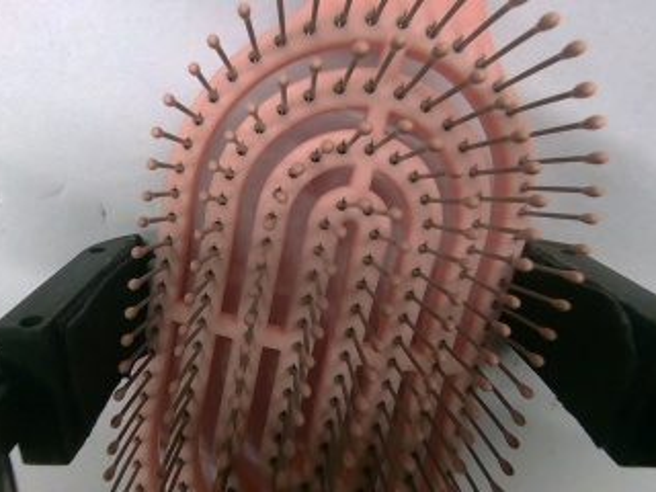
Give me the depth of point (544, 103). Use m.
0.091 m
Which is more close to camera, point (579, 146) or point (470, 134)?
Point (470, 134)
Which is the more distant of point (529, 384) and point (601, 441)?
Point (529, 384)
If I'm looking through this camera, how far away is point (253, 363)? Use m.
0.076 m
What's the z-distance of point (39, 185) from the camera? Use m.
0.087 m
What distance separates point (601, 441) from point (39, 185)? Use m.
0.110 m
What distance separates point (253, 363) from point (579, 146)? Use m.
0.079 m
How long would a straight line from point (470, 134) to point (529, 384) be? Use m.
0.060 m
